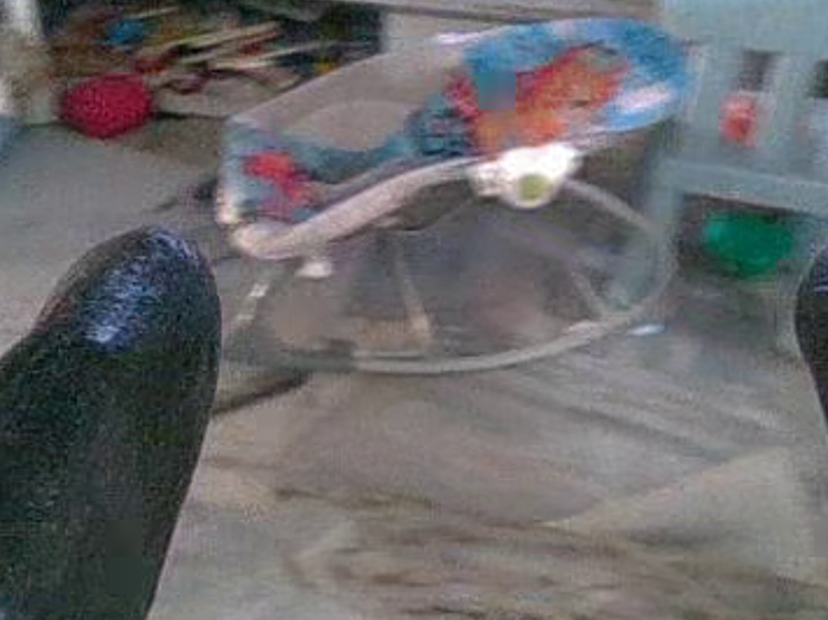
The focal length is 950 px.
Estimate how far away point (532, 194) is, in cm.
109.5
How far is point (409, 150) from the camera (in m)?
1.35
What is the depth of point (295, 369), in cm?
121.2
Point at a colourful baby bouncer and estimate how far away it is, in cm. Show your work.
Location: (411, 213)
Endpoints: (219, 211), (601, 191)
Size in the image = sqrt((601 - 219)^2 + (211 - 191)^2) = 383 px
Actual size ≈ 47.0 cm
Distance = focal length * actual size / size in the image = 950 * 47.0 / 383 = 116.6 cm
